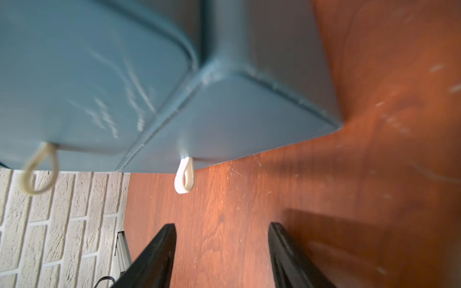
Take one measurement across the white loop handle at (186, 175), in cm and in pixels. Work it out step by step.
Actual span ≈ 1.3 cm
Opposite edges: (176, 175), (194, 175)
Span in the image = 194 − 176 = 18 px
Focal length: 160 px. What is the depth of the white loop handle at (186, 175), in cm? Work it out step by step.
Depth = focal length × actual span ÷ span in the image = 160 × 1.3 ÷ 18 = 11.6 cm
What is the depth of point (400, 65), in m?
0.061
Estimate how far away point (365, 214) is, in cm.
6.3
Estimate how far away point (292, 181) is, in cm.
8.9
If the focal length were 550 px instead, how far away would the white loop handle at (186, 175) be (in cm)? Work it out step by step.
Depth = focal length × actual span ÷ span in the image = 550 × 1.3 ÷ 18 = 39.7 cm
